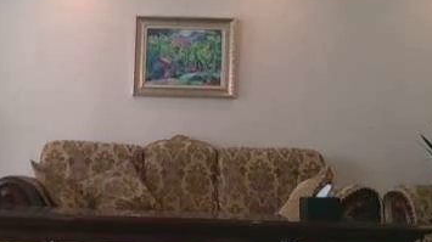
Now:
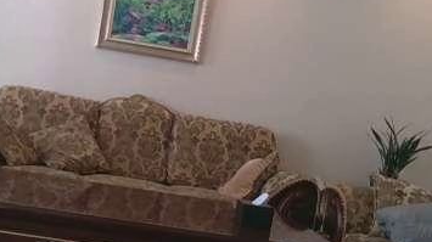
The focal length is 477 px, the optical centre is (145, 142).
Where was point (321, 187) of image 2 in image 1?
[383, 194]
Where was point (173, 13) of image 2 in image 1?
[202, 54]
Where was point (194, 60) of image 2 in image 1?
[229, 95]
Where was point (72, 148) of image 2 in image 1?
[121, 191]
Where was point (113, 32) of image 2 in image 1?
[147, 79]
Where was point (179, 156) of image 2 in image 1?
[229, 188]
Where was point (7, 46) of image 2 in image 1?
[48, 106]
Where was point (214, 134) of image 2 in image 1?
[261, 161]
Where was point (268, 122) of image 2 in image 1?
[312, 145]
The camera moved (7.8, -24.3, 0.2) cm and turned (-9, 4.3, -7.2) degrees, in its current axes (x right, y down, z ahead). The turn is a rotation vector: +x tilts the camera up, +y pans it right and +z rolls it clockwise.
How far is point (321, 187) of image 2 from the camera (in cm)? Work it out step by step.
In image 1: (383, 194)
Lens distortion: small
With the camera's turn undone = (383, 194) rotated by (9, -4.3, 7.2) degrees = (335, 145)
Disparity in y = 145 - 187 = -42 px
Pixels from centre = 145 - 142 = 3 px
Depth = (focal length * move down - pixels from centre * move ahead) / disparity = (477 * (-24.3) - 3 * 0.2) / (-42) = (-11591.1 - 0.6) / (-42) = -11591.7 / (-42) = 276.0 cm
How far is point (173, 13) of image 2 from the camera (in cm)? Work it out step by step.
In image 1: (202, 54)
Lens distortion: small
With the camera's turn undone = (202, 54) rotated by (9, -4.3, 7.2) degrees = (183, -19)
Disparity in y = -19 - 13 = -32 px
Pixels from centre = -19 - 142 = -161 px
Depth = (focal length * move down - pixels from centre * move ahead) / disparity = (477 * (-24.3) - (-161) * 0.2) / (-32) = (-11591.1 - (-32.2)) / (-32) = -11558.9 / (-32) = 361.2 cm
